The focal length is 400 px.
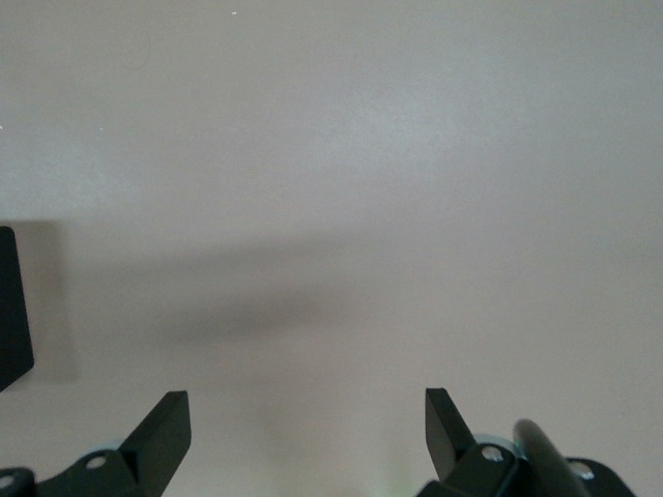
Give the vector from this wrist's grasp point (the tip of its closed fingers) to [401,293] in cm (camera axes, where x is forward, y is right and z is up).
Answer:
(40.6, 10.6, -0.2)

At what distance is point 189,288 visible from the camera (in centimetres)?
57.7

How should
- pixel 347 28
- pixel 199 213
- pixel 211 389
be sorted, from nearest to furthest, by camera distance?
pixel 347 28, pixel 199 213, pixel 211 389

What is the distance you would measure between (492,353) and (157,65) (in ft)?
2.010

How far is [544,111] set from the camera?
52.4 centimetres

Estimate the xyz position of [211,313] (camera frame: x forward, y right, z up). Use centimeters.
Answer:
(58.2, -17.8, -9.2)

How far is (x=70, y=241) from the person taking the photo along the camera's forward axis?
0.570 metres

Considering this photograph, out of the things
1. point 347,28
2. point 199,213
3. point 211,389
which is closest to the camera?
point 347,28

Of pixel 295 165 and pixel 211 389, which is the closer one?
pixel 295 165

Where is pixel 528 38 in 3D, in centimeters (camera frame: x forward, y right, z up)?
(50.9, 24.9, 27.1)

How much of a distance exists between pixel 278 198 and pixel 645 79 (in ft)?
1.651

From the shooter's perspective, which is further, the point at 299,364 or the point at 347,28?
the point at 299,364

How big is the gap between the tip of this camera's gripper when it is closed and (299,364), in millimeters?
443

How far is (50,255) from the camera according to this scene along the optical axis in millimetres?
574

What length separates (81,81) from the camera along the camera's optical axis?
0.533 metres

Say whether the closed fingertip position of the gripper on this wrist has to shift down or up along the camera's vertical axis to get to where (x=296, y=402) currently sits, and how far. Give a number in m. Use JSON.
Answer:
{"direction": "down", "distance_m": 0.169}

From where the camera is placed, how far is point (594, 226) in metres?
0.547

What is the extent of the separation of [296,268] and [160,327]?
22.3 centimetres

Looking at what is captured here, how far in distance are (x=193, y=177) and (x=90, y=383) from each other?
1.170 feet

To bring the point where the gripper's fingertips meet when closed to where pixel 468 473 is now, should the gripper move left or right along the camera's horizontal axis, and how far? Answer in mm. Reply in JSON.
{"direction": "right", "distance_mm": 46}

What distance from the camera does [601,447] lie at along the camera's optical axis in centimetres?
60.3

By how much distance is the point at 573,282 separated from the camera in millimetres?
561

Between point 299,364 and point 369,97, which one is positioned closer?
point 369,97

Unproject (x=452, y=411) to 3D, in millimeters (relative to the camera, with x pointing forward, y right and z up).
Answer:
(126, 37, -51)

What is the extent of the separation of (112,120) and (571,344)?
71.8cm

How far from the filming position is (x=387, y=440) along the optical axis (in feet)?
1.997

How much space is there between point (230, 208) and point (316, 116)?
0.563 ft
